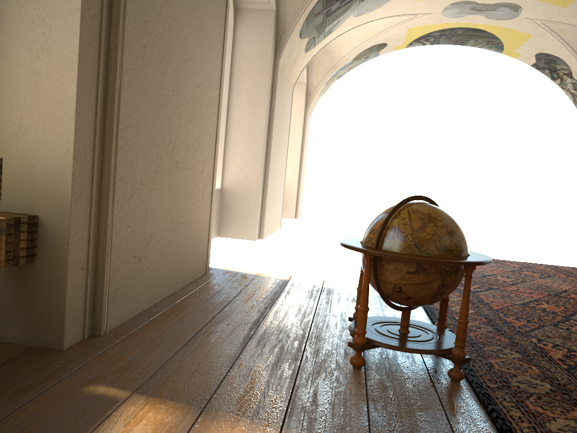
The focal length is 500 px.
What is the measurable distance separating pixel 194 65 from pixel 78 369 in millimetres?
3798

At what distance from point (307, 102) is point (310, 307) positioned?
1466 cm

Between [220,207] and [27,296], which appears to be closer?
[27,296]

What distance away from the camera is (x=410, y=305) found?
13.7 feet

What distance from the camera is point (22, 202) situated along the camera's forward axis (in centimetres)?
382

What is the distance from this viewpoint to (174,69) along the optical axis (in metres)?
5.32

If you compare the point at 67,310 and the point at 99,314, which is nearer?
the point at 67,310

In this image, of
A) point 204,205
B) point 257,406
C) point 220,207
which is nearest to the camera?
point 257,406

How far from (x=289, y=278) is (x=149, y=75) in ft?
12.6

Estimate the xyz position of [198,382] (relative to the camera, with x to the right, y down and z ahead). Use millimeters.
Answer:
(-631, 1095, 3508)

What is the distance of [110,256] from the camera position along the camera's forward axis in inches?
169

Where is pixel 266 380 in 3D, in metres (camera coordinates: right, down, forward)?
(-0.16, 1.13, 3.65)

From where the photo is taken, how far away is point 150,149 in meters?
4.92

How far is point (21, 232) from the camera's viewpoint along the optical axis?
12.0 feet

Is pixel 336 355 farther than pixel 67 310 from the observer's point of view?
Yes

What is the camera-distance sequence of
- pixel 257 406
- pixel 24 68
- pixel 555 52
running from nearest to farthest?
pixel 257 406 → pixel 24 68 → pixel 555 52

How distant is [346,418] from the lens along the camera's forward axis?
10.4ft

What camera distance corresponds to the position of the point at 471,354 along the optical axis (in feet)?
15.2

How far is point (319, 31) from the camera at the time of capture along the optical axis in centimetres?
1348

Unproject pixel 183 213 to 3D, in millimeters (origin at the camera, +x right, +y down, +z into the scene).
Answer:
(-1279, -160, 6112)

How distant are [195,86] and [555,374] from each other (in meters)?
4.86

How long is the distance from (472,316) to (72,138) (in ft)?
16.0

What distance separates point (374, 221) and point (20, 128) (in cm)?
289
